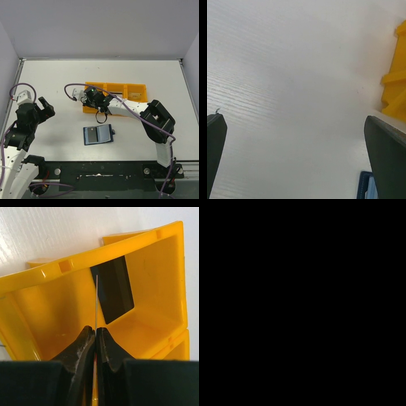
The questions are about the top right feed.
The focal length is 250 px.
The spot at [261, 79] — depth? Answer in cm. approx. 31.6cm
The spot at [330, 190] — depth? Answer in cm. approx. 33.7cm
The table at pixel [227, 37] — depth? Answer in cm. approx. 30.4cm
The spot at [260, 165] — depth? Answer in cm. approx. 30.5cm
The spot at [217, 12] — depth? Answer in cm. approx. 30.2cm
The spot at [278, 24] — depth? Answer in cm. approx. 33.2cm
